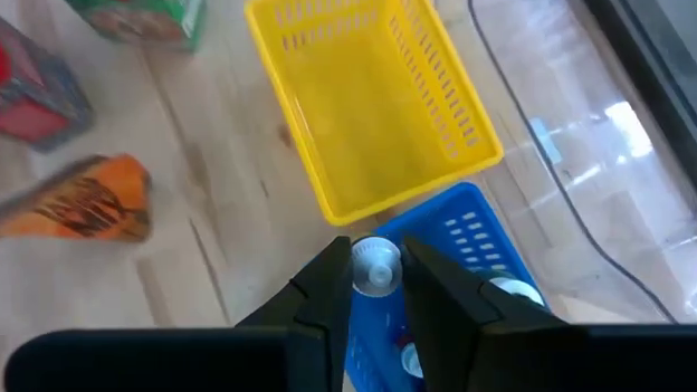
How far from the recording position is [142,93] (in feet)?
0.871

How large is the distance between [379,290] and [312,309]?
3.9 cm

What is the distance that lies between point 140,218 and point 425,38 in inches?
8.50

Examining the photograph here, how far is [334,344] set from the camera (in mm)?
69

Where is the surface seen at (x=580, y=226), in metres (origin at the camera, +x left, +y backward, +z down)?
(-0.171, -0.267, 0.022)

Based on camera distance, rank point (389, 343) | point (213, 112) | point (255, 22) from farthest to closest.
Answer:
point (213, 112) → point (389, 343) → point (255, 22)

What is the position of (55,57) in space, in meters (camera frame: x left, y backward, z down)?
(0.209, -0.256, -0.099)

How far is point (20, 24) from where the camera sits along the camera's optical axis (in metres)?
0.269

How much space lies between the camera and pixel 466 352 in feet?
0.208

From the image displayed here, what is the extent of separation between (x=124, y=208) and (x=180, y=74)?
11.6 centimetres

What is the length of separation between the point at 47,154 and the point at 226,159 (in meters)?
0.125

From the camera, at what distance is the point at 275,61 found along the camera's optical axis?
0.251m

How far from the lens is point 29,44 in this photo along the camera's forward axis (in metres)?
0.224

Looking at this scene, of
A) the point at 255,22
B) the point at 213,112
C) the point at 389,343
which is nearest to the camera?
the point at 255,22

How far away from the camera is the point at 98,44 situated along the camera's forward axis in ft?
0.886

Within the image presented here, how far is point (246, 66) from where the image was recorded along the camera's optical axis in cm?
27.4

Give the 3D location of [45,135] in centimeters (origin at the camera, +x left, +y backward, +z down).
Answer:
(20.0, -23.6, -4.0)

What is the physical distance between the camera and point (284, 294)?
0.232 feet

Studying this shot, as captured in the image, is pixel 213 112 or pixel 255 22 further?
pixel 213 112

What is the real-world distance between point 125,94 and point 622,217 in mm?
380

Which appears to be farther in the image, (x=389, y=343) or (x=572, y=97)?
(x=572, y=97)

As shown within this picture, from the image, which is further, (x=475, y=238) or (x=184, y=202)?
(x=184, y=202)

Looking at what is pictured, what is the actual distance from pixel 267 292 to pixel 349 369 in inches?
3.23
